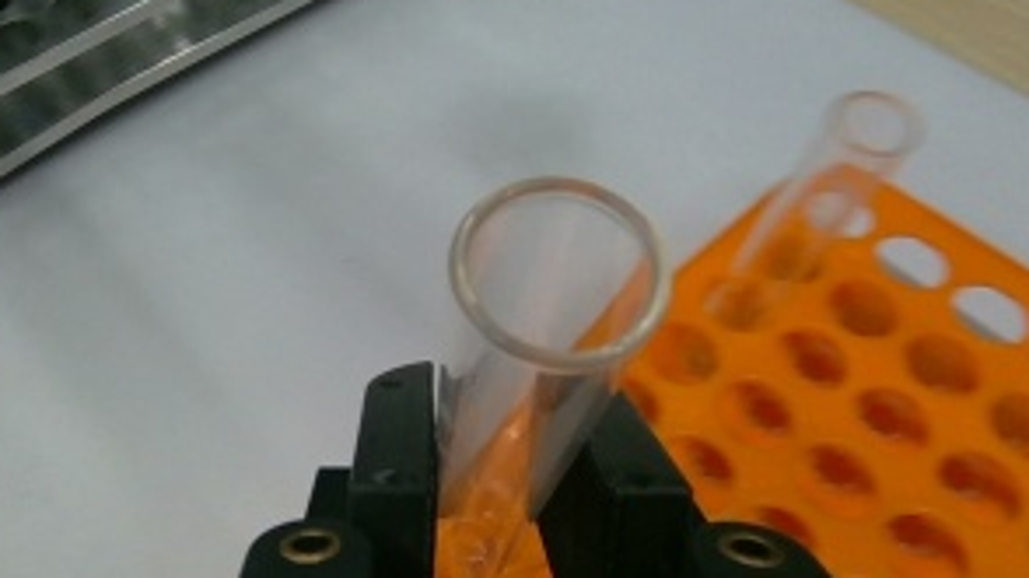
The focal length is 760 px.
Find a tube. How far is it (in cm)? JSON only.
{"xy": [869, 131], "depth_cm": 14.1}
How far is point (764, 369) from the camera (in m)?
0.185
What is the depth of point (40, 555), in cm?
21.9
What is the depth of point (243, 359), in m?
0.247
